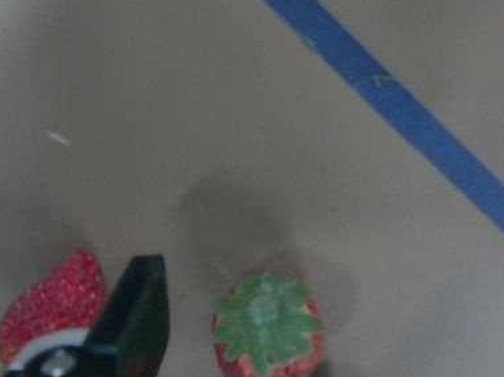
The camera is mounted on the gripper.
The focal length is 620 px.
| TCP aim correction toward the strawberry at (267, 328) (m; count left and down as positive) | [+0.022, +0.017] |
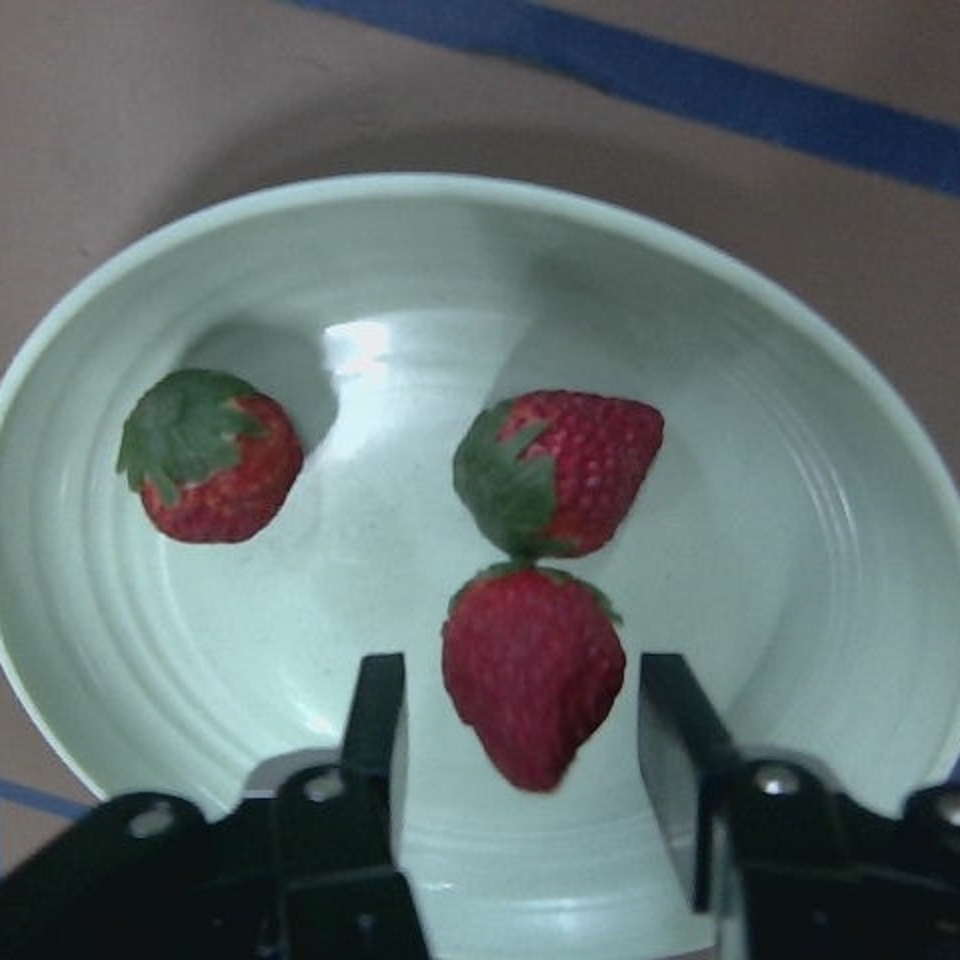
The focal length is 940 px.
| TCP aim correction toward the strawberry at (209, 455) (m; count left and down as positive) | [+0.055, -0.041] |
